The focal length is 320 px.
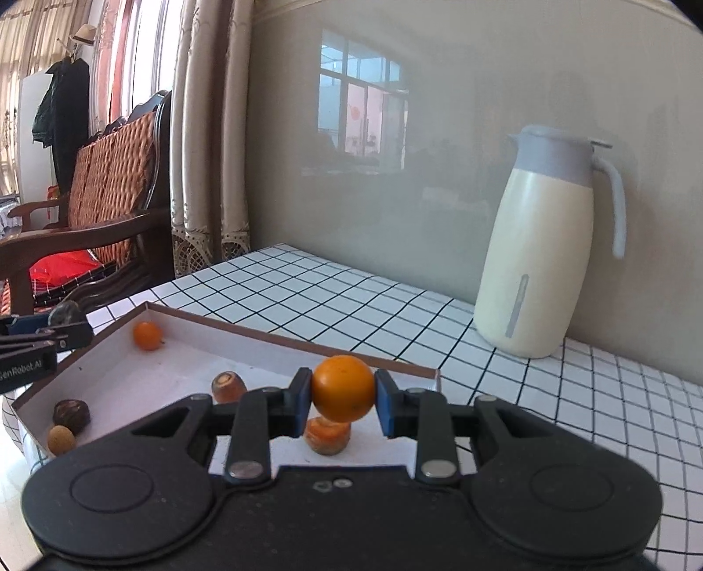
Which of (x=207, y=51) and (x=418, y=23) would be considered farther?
(x=207, y=51)

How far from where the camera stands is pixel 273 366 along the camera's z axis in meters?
0.311

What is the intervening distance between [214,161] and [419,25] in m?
0.486

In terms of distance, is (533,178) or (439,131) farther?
(439,131)

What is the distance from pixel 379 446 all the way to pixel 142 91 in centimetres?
176.1

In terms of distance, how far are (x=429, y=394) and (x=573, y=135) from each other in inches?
13.22

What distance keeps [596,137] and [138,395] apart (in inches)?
24.31

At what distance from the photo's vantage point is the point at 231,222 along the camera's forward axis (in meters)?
0.672

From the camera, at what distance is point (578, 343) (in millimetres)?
385

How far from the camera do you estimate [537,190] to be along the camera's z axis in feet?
0.966

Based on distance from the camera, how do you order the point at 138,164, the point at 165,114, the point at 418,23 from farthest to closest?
the point at 138,164, the point at 165,114, the point at 418,23

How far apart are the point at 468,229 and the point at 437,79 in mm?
240

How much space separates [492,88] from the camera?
1.185 feet

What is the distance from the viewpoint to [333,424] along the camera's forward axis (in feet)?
0.760

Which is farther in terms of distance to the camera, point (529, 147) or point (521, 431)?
point (529, 147)

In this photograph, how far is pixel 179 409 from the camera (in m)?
0.077

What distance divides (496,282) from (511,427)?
317 mm

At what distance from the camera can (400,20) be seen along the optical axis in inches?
15.33

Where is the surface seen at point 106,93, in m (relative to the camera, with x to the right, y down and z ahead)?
(-1.354, -1.166, 1.209)

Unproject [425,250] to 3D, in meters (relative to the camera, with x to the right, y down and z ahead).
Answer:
(0.131, -0.078, 0.514)

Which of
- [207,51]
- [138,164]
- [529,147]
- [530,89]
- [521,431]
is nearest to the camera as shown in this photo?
[521,431]

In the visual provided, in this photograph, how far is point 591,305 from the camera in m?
0.375

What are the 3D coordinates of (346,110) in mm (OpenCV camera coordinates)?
(5, -329, 509)
